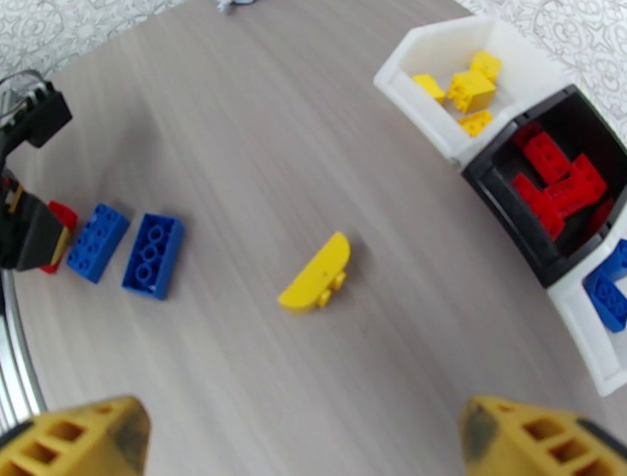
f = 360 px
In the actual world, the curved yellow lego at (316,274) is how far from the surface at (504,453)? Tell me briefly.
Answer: Around 7.2 inches, point to point.
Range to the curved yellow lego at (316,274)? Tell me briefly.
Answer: I'd say 9.4 inches.
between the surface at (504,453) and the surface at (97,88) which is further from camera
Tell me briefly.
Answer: The surface at (97,88) is the farther one.
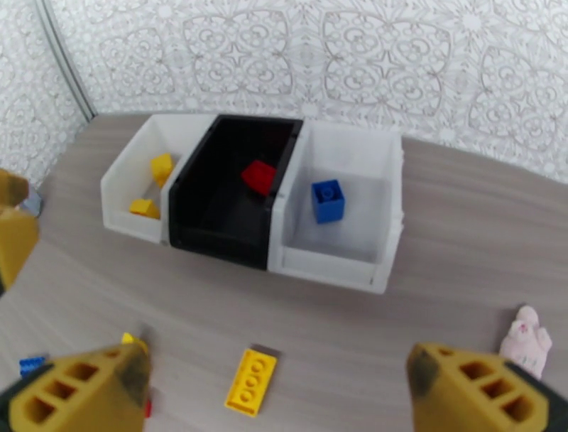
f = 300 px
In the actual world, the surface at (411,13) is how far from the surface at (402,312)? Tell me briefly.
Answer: Around 14.9 inches, point to point.
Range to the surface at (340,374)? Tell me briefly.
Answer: I'd say 10.0 inches.
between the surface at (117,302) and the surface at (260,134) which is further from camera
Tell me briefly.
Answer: The surface at (260,134) is the farther one.
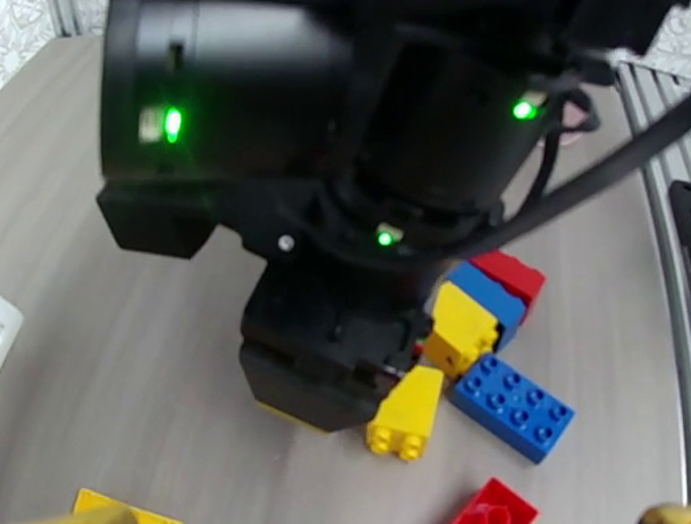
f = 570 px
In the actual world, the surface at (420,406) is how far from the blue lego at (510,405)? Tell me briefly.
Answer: Around 2.1 inches, point to point.
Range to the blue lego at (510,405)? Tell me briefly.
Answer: I'd say 11.2 inches.
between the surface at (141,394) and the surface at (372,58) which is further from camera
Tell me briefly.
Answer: The surface at (141,394) is the farther one.
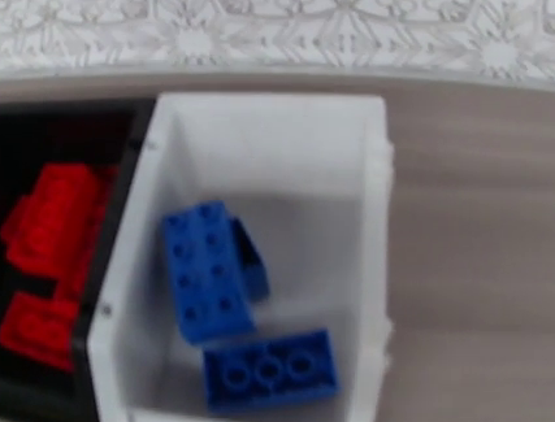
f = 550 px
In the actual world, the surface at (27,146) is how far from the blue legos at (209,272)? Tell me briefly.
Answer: Around 6.2 inches, point to point.
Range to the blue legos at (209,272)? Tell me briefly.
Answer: I'd say 9.6 inches.
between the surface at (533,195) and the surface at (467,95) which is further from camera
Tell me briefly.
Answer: The surface at (467,95) is the farther one.
